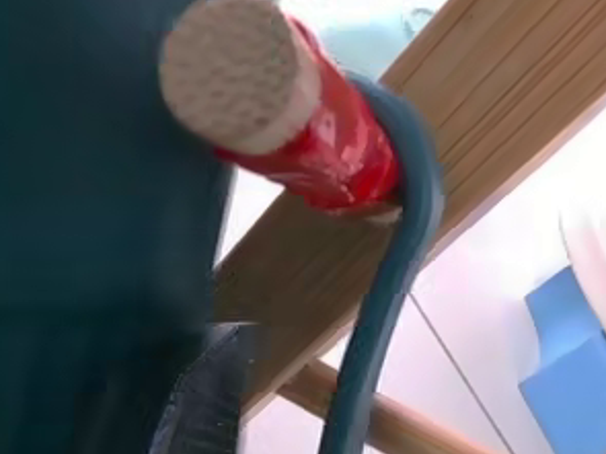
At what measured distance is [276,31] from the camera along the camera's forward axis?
63mm

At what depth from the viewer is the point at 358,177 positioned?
8.2 centimetres

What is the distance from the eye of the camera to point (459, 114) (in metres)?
0.116

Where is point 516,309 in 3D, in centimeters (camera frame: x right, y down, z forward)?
(10.8, 4.2, 40.3)

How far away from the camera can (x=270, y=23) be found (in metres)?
0.063

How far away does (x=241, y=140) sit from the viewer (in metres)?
0.065

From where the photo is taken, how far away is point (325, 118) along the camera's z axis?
69 mm

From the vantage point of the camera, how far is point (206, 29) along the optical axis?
0.210 ft

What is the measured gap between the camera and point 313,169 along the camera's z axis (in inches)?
2.85

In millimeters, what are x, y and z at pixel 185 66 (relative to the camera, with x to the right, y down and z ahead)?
(-9, -12, 65)

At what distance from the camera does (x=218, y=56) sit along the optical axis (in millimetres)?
64

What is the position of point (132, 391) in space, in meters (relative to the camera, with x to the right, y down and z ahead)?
(-0.017, 0.016, 0.078)
